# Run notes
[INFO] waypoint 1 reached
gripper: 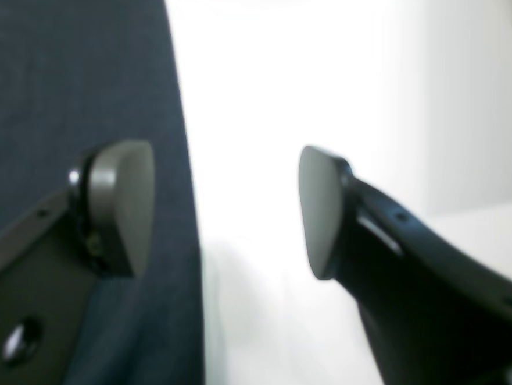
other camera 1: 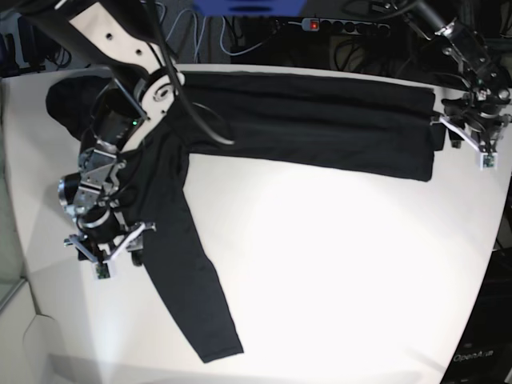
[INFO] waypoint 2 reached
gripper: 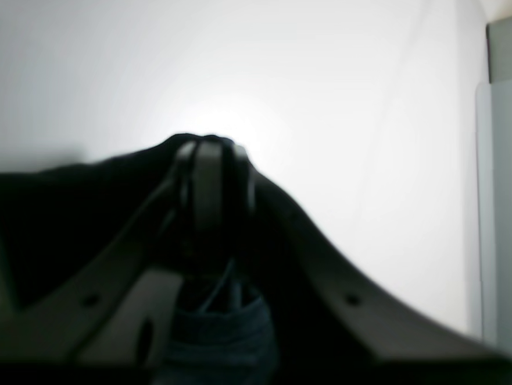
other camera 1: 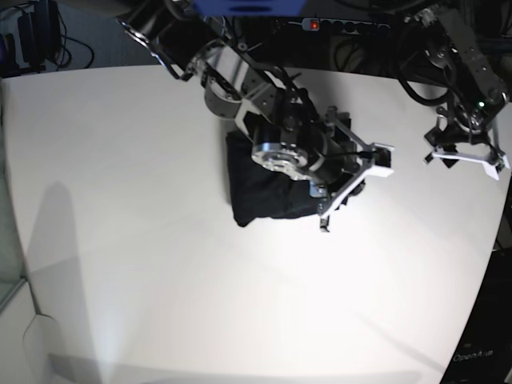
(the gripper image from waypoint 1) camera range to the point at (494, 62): 10.4 inches
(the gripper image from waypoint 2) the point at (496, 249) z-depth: 23.2 inches
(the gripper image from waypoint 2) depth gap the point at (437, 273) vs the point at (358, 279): 15.7 inches
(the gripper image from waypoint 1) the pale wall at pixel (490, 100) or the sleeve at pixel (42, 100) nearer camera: the sleeve
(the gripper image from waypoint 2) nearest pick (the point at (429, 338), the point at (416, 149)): the point at (429, 338)
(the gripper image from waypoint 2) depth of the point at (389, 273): 15.4 inches
